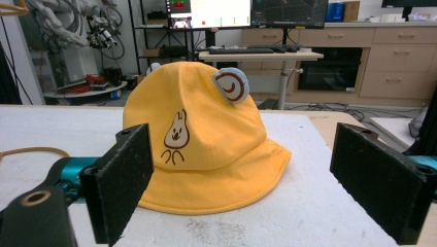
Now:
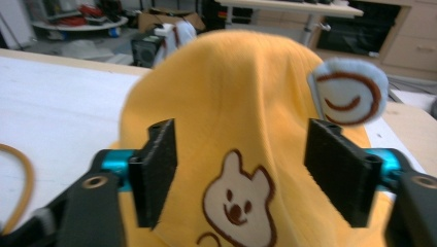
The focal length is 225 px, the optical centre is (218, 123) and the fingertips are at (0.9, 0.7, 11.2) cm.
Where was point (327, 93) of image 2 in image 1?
[221, 84]
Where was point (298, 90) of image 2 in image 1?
[207, 84]
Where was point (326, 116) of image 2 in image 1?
[227, 97]
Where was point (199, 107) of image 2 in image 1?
[161, 98]
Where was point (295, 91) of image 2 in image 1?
[206, 85]
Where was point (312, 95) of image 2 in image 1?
[217, 87]
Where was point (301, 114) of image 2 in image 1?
[213, 97]
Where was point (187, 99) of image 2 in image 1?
[155, 96]
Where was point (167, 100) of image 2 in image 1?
[146, 99]
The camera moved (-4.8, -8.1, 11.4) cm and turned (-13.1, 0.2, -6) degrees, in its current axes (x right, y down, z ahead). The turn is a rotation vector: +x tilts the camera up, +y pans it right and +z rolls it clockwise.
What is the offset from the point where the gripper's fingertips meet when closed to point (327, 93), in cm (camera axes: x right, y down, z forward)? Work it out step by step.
Match in image 1: (221, 84)
Lens distortion: small
With the camera's turn undone = (221, 84) rotated by (13.1, -0.2, 6) degrees = (228, 28)
Shift in x = 228 − 327 = -99 px
Pixels from centre = 228 − 218 = 10 px
Depth = (focal length × move right − pixels from centre × move ahead) ÷ shift = (225 × (-4.8) − 10 × 11.4) ÷ (-99) = (-1080 − 114) ÷ (-99) = -1194 ÷ (-99) = 12.1 cm
Right of the camera = (x − centre x) × depth ÷ focal length = (327 − 218) × 12.1 ÷ 225 = 5.9 cm
Down from the camera = (y − centre y) × depth ÷ focal length = (93 − 123) × 12.1 ÷ 225 = -1.6 cm
Offset = (right, down, depth) − fingertips = (5.9, -1.6, 12.1) − (0.9, 0.7, 11.2) = (5.0, -2.3, 0.9) cm
If I closed now, would that point be between the fingertips? no
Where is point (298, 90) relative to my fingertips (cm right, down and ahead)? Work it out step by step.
Match in image 1: (207, 84)
Lens distortion: small
With the camera's turn undone = (207, 84) rotated by (13.1, -0.2, 6) degrees = (213, 27)
Shift in x = 213 − 298 = -85 px
Pixels from centre = 213 − 218 = -5 px
Depth = (focal length × move right − pixels from centre × move ahead) ÷ shift = (225 × (-4.8) − (-5) × 11.4) ÷ (-85) = (-1080 − (-57)) ÷ (-85) = -1023 ÷ (-85) = 12.0 cm
Right of the camera = (x − centre x) × depth ÷ focal length = (298 − 218) × 12.0 ÷ 225 = 4.3 cm
Down from the camera = (y − centre y) × depth ÷ focal length = (90 − 123) × 12.0 ÷ 225 = -1.8 cm
Offset = (right, down, depth) − fingertips = (4.3, -1.8, 12.0) − (0.9, 0.7, 11.2) = (3.4, -2.5, 0.8) cm
If I closed now, would that point be between the fingertips? no
